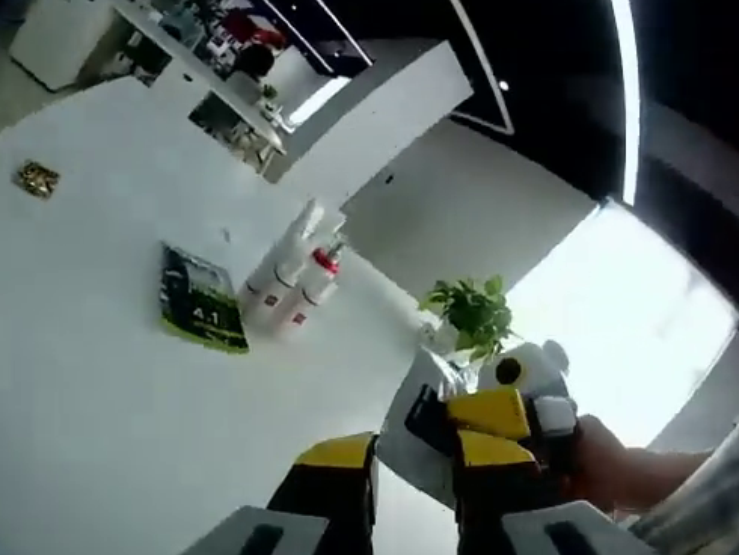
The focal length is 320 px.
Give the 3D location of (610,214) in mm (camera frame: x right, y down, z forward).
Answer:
(2112, -589, 2208)

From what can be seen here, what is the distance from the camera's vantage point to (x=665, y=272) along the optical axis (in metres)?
1.749

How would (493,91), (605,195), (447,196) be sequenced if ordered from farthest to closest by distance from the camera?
(447,196), (493,91), (605,195)

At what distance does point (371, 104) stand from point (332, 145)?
19.57 inches

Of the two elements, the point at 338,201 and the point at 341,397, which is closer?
the point at 341,397

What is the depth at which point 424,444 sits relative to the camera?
0.113m

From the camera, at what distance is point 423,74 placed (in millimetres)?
2451

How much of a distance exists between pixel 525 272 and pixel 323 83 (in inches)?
212.31

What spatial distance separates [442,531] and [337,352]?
13.50 inches

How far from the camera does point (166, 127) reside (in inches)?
24.05

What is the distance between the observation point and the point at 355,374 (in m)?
0.532

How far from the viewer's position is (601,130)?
191.3 cm

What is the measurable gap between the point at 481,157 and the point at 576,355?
2278 millimetres

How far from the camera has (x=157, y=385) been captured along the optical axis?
0.706 ft

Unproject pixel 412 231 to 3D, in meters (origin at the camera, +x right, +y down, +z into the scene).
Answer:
(0.436, -0.473, 3.235)

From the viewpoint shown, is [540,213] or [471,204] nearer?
[540,213]

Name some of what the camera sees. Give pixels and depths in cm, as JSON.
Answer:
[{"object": "green packet", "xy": [202, 300], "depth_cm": 34.5}, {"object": "green plant", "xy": [474, 311], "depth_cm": 110.4}]

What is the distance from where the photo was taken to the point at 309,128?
2721mm
